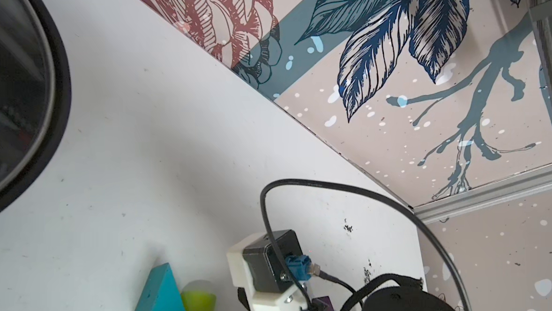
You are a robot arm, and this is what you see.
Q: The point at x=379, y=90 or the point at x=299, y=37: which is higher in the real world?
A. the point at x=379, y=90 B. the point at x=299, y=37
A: A
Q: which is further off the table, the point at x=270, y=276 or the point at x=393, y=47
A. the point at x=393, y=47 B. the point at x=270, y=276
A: A
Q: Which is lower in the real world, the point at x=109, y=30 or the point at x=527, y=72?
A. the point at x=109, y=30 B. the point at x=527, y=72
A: A
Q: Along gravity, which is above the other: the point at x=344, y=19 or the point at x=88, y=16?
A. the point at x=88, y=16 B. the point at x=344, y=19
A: B
